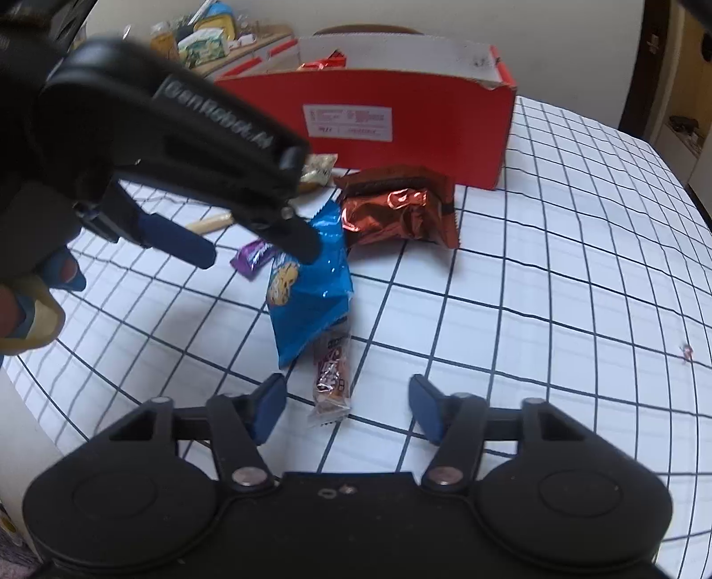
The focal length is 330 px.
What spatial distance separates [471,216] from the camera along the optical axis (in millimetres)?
254

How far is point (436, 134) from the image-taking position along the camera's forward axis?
9.64 inches

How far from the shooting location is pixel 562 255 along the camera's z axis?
0.224 m

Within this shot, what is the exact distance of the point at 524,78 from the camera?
840 millimetres

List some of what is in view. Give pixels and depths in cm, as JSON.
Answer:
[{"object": "small brown snack bar", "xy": [331, 379], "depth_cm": 16.9}, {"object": "cluttered sideboard", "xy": [208, 40], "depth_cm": 65.9}]

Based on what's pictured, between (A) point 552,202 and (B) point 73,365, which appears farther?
(A) point 552,202

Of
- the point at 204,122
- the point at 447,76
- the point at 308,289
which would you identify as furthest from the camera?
the point at 447,76

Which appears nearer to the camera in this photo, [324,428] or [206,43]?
[324,428]

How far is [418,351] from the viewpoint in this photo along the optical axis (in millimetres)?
190

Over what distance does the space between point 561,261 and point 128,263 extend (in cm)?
37.5

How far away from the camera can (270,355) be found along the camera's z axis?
0.196 metres

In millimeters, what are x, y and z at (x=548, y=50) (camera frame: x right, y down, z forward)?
(671, -850, 716)

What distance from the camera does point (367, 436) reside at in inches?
6.44

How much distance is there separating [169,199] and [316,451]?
300mm

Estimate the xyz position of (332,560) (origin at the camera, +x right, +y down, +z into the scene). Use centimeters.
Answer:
(-0.3, 3.8, 3.8)

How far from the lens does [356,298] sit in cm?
21.6

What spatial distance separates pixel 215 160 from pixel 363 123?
8.34 inches

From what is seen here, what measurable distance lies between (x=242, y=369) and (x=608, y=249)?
309 millimetres
